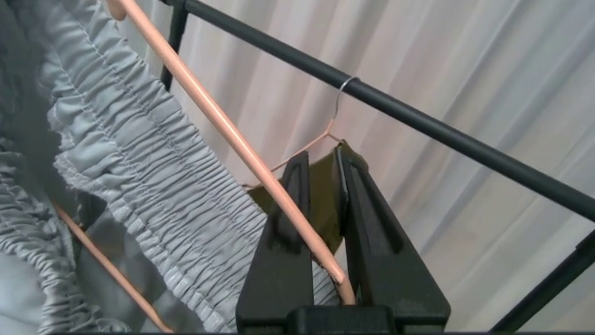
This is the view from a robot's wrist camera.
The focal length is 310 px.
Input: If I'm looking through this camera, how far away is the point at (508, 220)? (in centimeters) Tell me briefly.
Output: 103.6 centimetres or so.
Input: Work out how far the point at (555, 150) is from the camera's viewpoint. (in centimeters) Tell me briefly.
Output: Approximately 89.1 centimetres.
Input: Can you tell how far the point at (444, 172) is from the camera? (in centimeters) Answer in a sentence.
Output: It's roughly 106.7 centimetres from the lens.
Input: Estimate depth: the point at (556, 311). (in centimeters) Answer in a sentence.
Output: The camera is 104.4 centimetres from the point at (556, 311).
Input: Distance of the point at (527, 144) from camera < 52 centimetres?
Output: No.
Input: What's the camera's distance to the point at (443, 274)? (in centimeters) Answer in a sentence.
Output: That's 117.3 centimetres.
